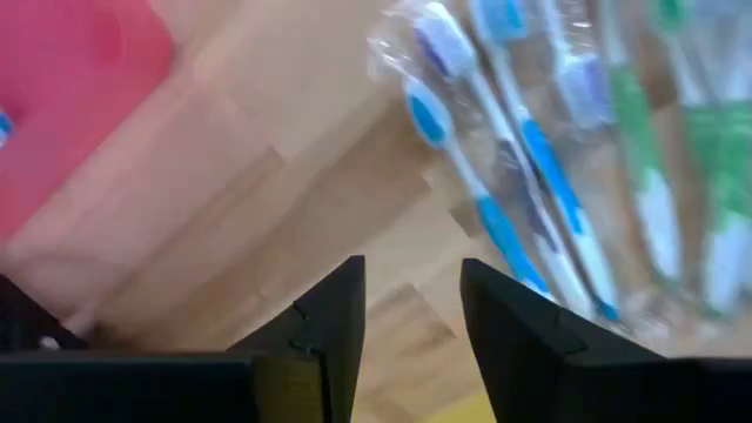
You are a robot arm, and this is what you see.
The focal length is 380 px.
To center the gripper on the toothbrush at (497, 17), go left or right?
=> I'd say right.
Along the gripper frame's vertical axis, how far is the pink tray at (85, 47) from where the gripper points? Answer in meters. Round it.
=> The up/down offset of the pink tray at (85, 47) from the tool axis, in the gripper's own frame, is 0.07 m up.
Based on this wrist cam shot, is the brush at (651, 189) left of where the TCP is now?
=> no
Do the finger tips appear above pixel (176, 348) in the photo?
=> Yes.
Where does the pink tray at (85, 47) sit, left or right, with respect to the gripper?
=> My answer: left.
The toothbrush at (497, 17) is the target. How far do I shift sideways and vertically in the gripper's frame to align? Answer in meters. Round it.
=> The gripper should go 0.04 m to the right and 0.08 m up.
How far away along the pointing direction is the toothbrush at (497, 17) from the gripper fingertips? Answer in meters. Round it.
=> Still 0.09 m.
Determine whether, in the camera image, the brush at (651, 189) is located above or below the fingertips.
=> In the camera image, the brush at (651, 189) is above the fingertips.
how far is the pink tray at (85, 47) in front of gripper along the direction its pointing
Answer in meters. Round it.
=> 0.10 m from the fingertips.
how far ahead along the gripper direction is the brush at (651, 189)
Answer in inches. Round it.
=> It's 3 in.
